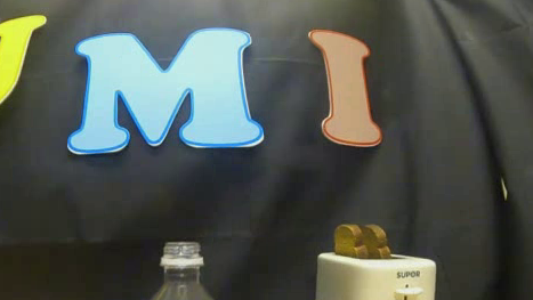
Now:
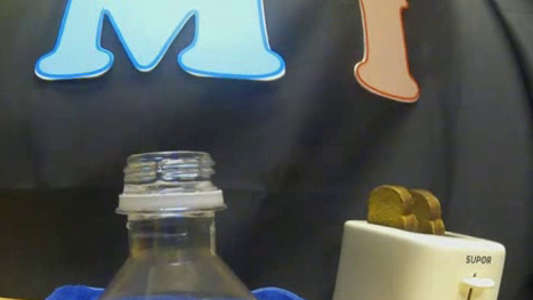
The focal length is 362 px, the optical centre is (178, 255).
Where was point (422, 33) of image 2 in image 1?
[384, 76]
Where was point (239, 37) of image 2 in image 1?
[226, 110]
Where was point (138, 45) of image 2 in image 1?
[148, 122]
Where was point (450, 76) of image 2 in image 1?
[410, 114]
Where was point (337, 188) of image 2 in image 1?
[313, 229]
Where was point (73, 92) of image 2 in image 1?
[100, 164]
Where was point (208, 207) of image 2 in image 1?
[199, 264]
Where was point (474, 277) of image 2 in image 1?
[406, 287]
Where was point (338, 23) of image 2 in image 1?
[308, 81]
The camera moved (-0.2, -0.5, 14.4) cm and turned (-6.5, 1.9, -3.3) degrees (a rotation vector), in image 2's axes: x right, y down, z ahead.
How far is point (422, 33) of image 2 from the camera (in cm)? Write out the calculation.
Match in image 1: (384, 76)
Lens distortion: too large to triangulate
Estimated depth ~ 44.6 cm
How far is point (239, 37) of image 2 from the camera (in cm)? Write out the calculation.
Match in image 1: (226, 110)
Lens distortion: too large to triangulate
Estimated depth ~ 43.5 cm
